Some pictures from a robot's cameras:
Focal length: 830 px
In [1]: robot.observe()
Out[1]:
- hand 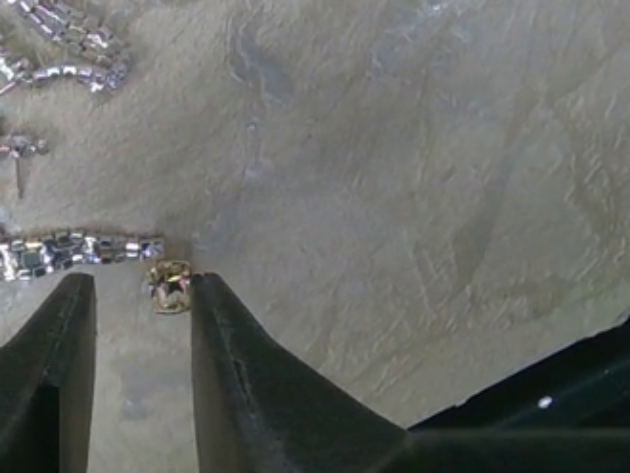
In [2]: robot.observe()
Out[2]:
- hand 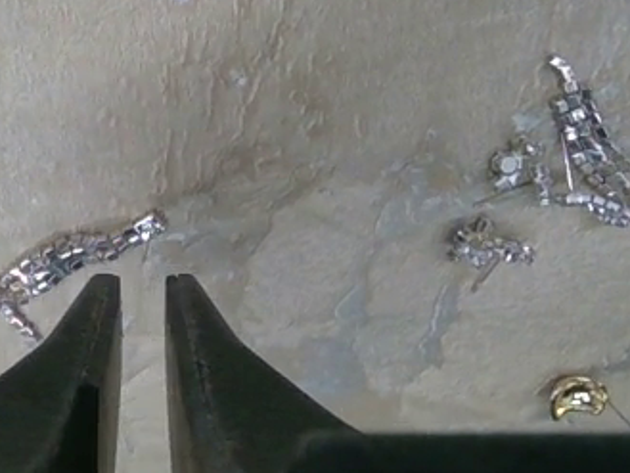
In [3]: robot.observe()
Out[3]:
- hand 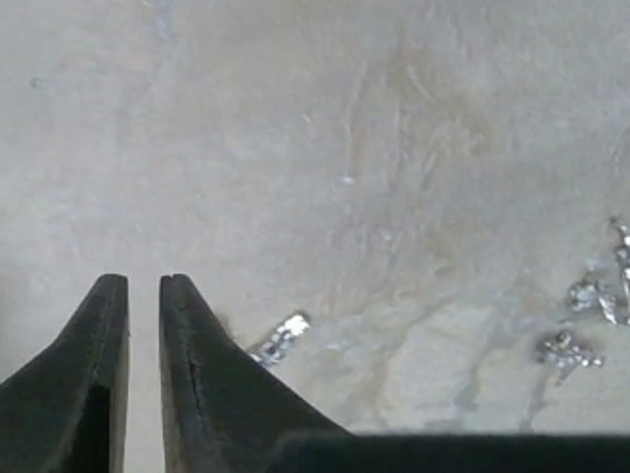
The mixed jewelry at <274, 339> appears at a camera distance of 0.231 meters.
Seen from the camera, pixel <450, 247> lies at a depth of 0.226 meters.
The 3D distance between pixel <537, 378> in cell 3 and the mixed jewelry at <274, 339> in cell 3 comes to 0.074 meters.
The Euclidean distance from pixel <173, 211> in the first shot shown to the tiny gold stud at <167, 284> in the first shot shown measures 0.016 meters.
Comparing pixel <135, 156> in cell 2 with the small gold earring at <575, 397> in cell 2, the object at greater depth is the small gold earring at <575, 397> in cell 2.
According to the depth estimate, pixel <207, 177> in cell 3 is 0.209 meters from the camera.
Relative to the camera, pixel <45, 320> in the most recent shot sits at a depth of 0.221 meters.
